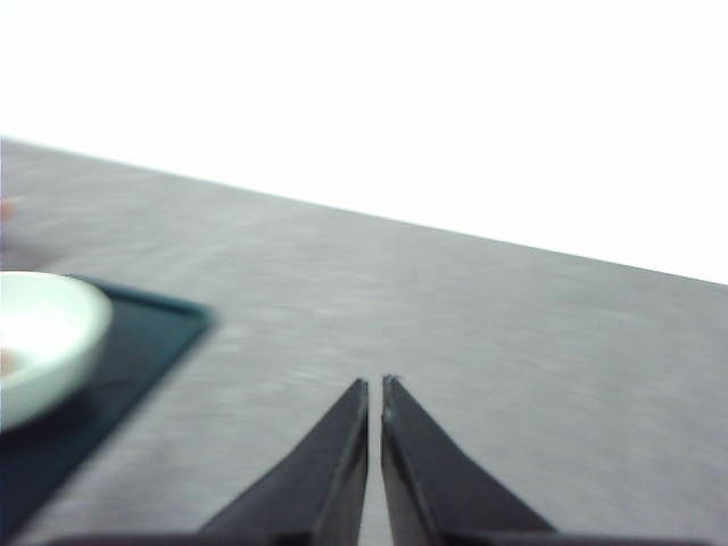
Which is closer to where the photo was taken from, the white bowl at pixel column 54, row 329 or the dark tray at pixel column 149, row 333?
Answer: the white bowl
